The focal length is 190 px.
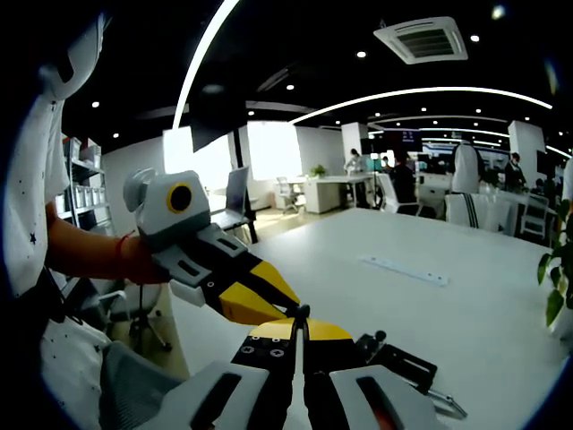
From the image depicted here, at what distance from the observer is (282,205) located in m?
4.95

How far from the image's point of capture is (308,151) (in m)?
5.57

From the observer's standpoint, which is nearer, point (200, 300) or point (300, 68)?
point (200, 300)

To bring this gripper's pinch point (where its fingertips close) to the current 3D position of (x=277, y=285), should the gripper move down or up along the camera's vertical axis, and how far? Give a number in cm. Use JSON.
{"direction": "up", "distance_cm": 1.9}

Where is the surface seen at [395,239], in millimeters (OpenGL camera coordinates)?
(403, -39, -700)

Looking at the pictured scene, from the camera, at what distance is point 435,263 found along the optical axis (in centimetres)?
48.3

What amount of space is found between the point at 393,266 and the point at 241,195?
2.363 feet

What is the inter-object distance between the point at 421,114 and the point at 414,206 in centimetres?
458.9

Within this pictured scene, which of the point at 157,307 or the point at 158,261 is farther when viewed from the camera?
the point at 157,307

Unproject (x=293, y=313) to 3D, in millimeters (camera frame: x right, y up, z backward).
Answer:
(-2, -59, -126)

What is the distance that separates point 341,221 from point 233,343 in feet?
2.70

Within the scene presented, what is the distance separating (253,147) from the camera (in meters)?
4.61

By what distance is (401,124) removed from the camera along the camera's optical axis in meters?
5.20

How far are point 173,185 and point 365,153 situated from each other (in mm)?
4291

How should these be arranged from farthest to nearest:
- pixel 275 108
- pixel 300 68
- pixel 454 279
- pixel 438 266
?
pixel 275 108 > pixel 300 68 > pixel 438 266 > pixel 454 279

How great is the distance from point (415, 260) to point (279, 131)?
538.1cm

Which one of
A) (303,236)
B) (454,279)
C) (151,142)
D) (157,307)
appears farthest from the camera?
(151,142)

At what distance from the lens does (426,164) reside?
4.31 m

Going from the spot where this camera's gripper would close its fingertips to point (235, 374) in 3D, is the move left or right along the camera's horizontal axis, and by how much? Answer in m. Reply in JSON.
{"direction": "left", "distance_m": 0.024}

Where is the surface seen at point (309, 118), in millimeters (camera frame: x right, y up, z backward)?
(426, 3536, -5311)

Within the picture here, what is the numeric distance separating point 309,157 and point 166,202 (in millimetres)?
5955

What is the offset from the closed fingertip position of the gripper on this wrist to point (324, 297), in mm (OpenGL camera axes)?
(66, -104, -316)

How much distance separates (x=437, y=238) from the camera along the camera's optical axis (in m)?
0.64

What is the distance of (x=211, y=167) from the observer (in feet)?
12.85

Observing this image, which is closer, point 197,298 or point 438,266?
point 197,298

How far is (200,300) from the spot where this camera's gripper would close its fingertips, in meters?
0.08

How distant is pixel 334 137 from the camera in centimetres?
608.2
